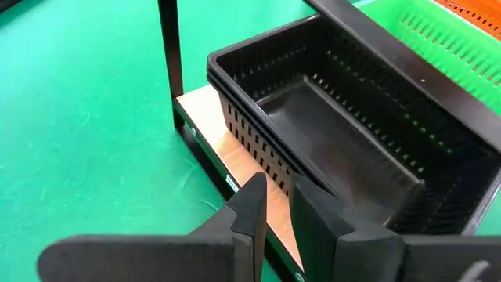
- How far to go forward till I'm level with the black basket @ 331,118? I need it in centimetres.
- around 9.6 cm
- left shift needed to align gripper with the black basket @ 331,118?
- no
